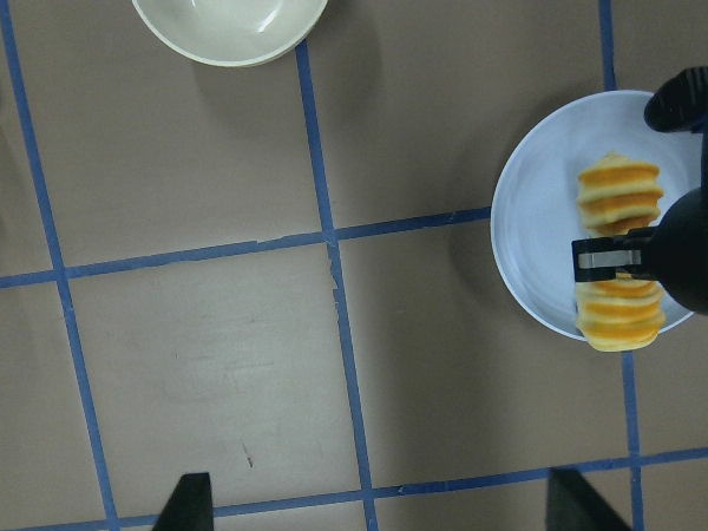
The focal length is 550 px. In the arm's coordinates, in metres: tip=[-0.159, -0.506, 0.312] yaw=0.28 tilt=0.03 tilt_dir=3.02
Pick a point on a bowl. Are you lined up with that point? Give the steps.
Bowl: pixel (216, 32)
Going straight down, the gripper lands at: (360, 314)
Offset right in the image ≈ -0.109 m
Offset up in the image ≈ 0.230 m
Image right, in the arm's axes = (cos(yaw), sin(yaw)) = (cos(0.28), sin(0.28)) = (0.961, 0.276)
Image up, in the arm's axes = (-sin(yaw), cos(yaw)) = (-0.276, 0.961)
Move = offset right · image right + offset up · image up = -0.109 · (0.961, 0.276) + 0.230 · (-0.276, 0.961) = (-0.168, 0.191) m
New position = tip + move = (-0.159, -0.506) + (-0.168, 0.191) = (-0.327, -0.315) m
Length of the move = √((-0.168)² + 0.191²) = 0.254 m
Lined up (within 0.02 m)? 0.254 ≥ 0.02, so no
